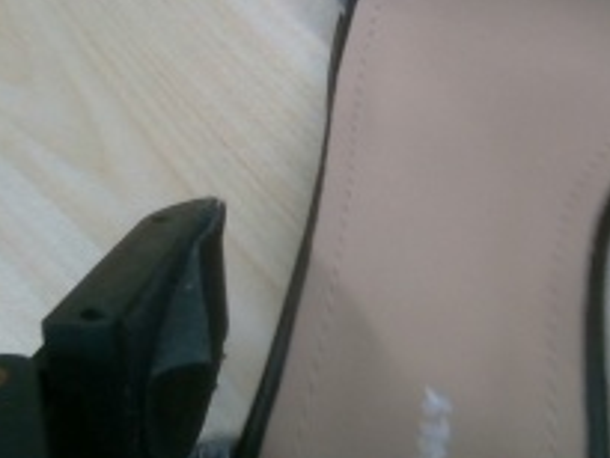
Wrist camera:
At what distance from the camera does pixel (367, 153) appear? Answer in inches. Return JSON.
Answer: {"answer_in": 5.3}
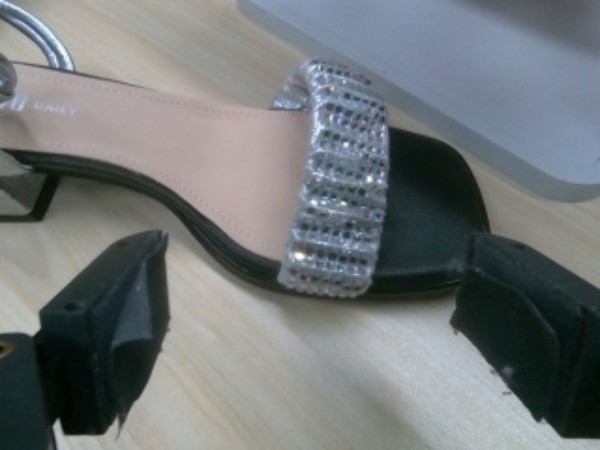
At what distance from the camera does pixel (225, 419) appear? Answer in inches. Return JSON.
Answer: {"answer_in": 5.4}
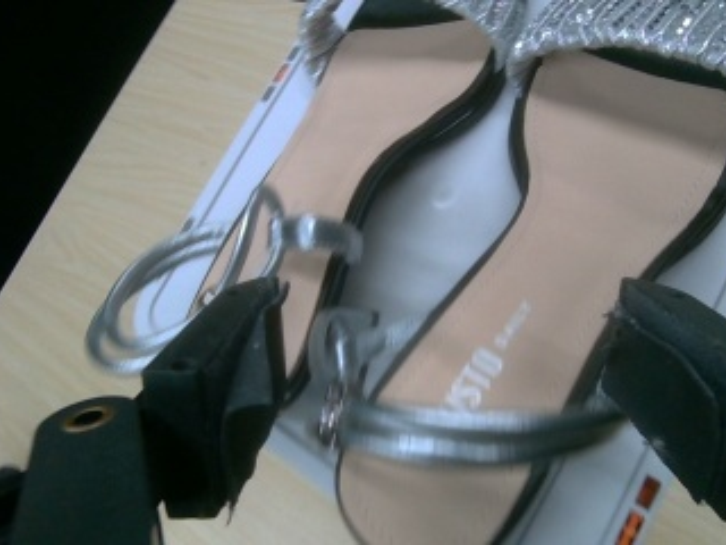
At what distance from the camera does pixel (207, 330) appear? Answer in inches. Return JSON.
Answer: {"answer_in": 3.3}
